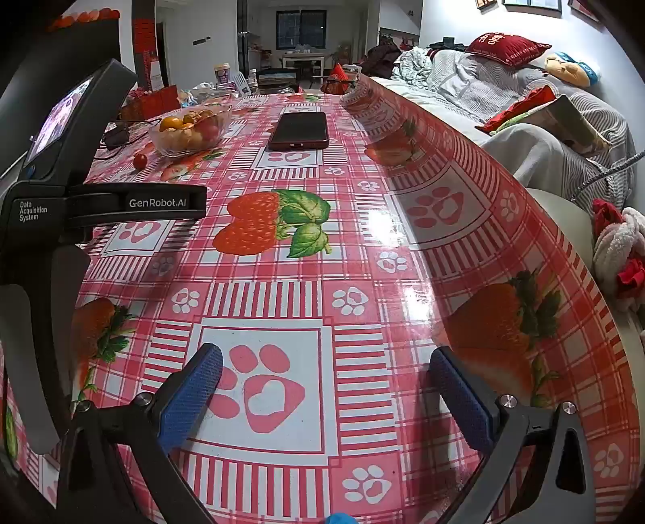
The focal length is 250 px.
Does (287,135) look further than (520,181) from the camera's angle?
No

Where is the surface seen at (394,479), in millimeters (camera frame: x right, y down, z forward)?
(29, 85, 75)

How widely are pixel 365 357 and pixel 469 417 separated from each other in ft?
0.19

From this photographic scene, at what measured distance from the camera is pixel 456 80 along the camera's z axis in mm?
1280

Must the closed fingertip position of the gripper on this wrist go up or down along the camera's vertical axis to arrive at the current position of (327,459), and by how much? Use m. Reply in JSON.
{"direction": "down", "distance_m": 0.040}

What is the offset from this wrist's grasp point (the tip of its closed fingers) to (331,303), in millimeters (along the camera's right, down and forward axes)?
(2, -22, 5)

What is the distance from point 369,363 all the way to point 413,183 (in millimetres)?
164

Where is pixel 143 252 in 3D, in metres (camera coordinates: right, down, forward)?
(-0.141, -0.018, 0.156)

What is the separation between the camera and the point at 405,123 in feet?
0.83

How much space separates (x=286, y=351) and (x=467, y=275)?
112 millimetres

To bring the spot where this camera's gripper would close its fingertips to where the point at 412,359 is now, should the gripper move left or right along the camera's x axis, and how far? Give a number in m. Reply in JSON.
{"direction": "right", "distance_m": 0.042}

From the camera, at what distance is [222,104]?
48.9 centimetres

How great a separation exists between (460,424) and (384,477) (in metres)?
0.04

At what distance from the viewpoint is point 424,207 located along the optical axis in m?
0.18

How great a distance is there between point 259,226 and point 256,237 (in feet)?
0.04

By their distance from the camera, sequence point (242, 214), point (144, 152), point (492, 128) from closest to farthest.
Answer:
point (242, 214), point (144, 152), point (492, 128)

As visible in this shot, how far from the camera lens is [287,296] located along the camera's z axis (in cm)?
13.7

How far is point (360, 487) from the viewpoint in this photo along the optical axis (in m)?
0.07

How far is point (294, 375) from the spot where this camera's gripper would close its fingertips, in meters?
0.03

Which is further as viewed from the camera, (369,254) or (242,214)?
(242,214)

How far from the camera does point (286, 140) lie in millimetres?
265

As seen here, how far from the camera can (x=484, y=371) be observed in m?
0.10

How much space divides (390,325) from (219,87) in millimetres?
1223

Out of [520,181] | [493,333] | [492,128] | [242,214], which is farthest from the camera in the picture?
[492,128]

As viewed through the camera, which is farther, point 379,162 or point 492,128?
point 492,128

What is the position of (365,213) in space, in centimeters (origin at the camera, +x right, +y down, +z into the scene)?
(3.1, -4.8, 18.5)

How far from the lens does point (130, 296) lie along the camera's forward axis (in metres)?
0.13
